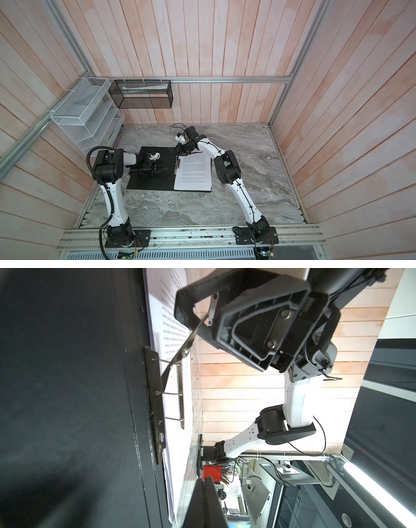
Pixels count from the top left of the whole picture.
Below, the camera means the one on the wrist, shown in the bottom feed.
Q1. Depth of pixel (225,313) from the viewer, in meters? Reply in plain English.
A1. From where the picture was taken, pixel (225,313) is about 0.077 m away.

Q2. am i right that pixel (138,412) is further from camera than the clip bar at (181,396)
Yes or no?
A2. No

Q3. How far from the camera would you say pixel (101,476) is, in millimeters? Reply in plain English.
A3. Seen from the camera, pixel (101,476) lies at a depth of 67 mm.

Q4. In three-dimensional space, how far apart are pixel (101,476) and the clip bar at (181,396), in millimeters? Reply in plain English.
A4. The distance from pixel (101,476) to the clip bar at (181,396) is 84 mm.

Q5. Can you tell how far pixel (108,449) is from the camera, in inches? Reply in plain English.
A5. Pixel (108,449) appears at a camera distance of 2.8 in.

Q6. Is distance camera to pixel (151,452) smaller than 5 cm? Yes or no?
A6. No

